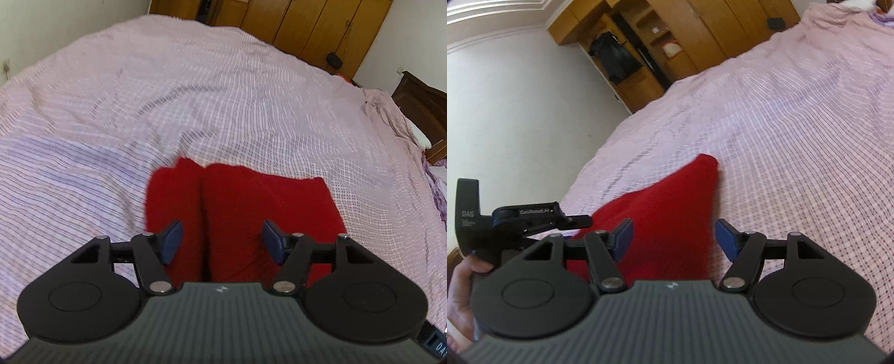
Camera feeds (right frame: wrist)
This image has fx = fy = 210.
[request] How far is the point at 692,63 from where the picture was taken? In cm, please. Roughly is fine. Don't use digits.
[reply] two hundred thirty-seven centimetres
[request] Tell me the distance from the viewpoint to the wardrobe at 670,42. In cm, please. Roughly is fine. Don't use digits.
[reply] two hundred thirty-two centimetres
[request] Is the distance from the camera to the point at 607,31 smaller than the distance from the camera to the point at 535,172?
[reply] no
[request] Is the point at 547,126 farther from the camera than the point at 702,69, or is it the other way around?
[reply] the point at 702,69
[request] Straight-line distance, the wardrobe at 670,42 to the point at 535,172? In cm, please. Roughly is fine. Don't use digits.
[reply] two hundred twenty-two centimetres
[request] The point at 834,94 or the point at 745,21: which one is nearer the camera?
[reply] the point at 834,94
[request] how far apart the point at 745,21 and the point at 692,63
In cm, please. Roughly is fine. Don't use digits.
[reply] eighty-eight centimetres
